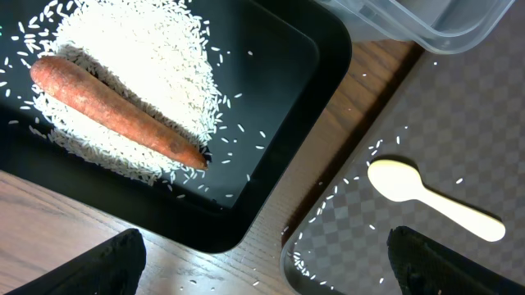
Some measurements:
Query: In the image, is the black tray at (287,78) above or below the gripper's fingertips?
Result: The black tray at (287,78) appears above the gripper's fingertips in the image.
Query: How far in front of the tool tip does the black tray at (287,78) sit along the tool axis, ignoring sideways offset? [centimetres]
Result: Estimated 13.8 cm.
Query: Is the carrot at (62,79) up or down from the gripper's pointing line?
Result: For pointing at the carrot at (62,79), the required vertical shift in the gripper's own frame is up.
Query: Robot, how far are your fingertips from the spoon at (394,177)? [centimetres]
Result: It's 18.3 cm.
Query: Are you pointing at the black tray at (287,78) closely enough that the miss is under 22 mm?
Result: No.
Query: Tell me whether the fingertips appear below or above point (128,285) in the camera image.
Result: The fingertips appear above point (128,285) in the camera image.
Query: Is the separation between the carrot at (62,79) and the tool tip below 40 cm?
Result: Yes.
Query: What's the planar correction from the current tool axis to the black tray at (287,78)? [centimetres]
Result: Shift 1.8 cm to the right and 3.0 cm up.
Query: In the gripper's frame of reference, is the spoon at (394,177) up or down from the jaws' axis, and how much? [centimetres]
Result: In the end effector's frame, the vertical correction needed to align with the spoon at (394,177) is 5.5 cm down.
